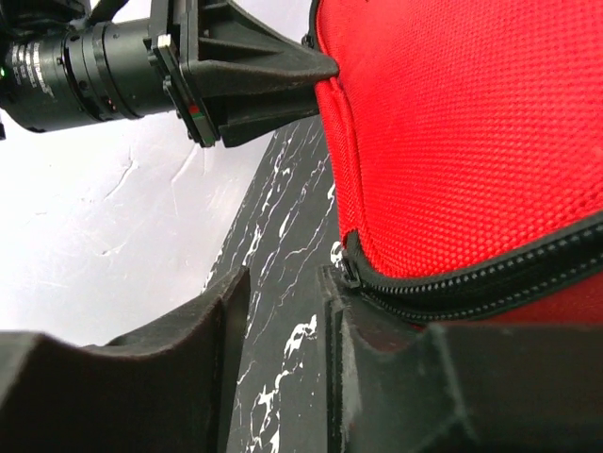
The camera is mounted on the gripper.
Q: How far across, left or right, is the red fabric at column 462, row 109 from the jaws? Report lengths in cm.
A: Best guess: 5.2 centimeters to the right.
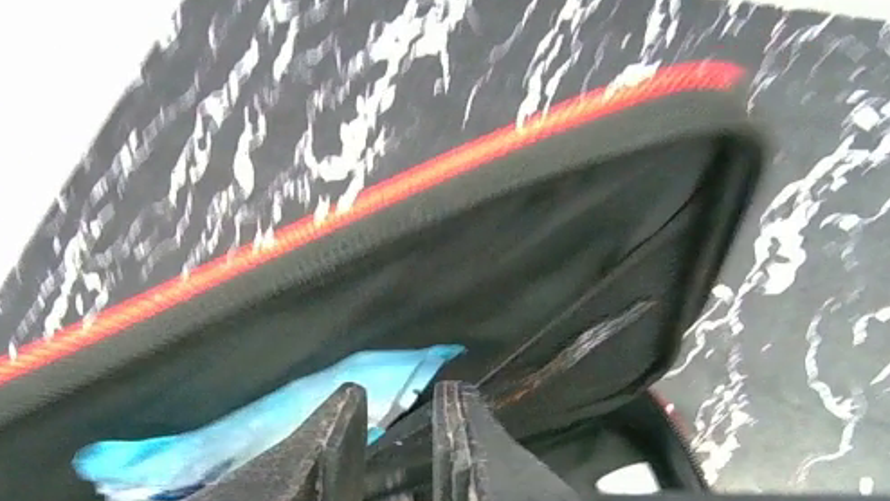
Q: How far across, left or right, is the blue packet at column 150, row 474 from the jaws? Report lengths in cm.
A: Best guess: 6.4 centimeters to the left.
